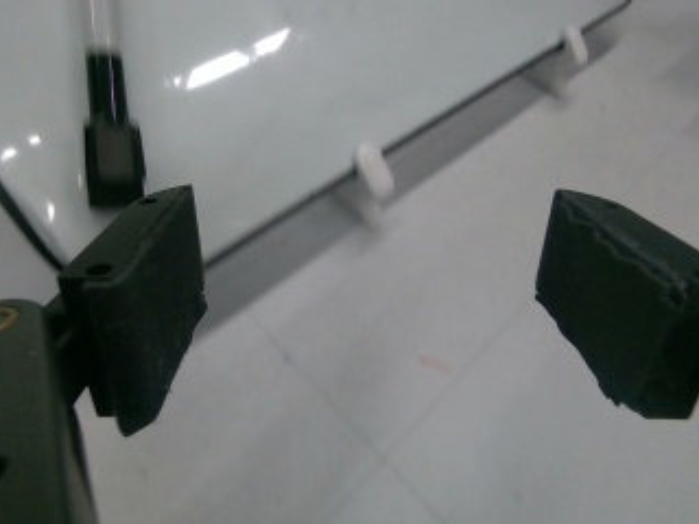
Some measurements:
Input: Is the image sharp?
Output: No, it looks soft and somewhat blurry.
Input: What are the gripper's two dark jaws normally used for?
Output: They are used to grasp and hold objects by closing on them.
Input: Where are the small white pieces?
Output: They are along the edge of the glossy pale panel.
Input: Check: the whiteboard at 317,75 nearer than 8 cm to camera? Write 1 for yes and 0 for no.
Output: 0
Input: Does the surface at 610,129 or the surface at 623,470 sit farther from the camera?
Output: surface at 610,129
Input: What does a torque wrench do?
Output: It tightens a bolt or nut to a chosen torque.
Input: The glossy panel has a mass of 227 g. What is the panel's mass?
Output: 227 g
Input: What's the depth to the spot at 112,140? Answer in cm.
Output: 13.7
